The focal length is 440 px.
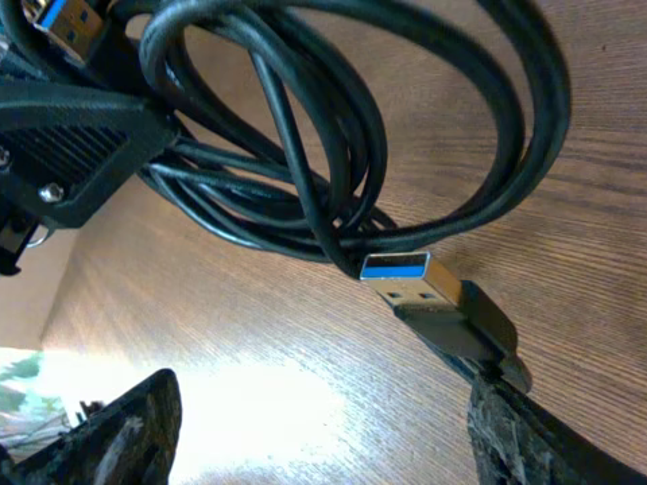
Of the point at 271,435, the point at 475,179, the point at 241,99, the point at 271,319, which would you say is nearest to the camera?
the point at 475,179

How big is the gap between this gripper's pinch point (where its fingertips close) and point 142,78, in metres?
0.101

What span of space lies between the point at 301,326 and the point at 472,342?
0.697 feet

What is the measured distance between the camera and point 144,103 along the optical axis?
4.86 inches

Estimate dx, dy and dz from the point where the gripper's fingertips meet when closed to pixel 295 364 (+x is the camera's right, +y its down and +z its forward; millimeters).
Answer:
(-19, 51, 213)

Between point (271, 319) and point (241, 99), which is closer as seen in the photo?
point (271, 319)

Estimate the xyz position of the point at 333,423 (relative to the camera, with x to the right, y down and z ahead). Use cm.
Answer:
(0.6, 11.2, 26.9)

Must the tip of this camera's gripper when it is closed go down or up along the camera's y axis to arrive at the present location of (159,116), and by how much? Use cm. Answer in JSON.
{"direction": "up", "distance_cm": 7.1}

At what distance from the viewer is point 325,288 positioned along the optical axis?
0.308 m

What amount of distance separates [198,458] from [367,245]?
0.306m

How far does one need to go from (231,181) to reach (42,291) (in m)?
0.811

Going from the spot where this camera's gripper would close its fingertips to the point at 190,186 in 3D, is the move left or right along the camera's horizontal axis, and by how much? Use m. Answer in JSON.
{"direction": "left", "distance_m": 0.050}

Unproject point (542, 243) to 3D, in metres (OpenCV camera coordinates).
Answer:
(0.106, 0.000, 0.210)

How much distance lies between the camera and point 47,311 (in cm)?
81.0

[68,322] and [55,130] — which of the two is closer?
[55,130]

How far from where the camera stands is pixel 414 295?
10.9cm

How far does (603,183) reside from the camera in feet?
0.649

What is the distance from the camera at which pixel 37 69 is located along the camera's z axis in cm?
12.4

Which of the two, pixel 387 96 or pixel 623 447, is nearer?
pixel 623 447

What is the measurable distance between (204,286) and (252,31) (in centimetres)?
36.3

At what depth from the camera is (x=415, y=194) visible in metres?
0.274

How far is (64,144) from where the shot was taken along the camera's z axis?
5.53 inches

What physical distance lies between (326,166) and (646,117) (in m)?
0.203

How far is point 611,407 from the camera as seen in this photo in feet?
0.567

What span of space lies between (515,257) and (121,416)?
0.196m

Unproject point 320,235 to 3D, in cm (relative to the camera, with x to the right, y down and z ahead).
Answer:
(-0.1, -0.2, 13.0)

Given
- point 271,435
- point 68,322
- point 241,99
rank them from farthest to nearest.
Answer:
1. point 68,322
2. point 241,99
3. point 271,435
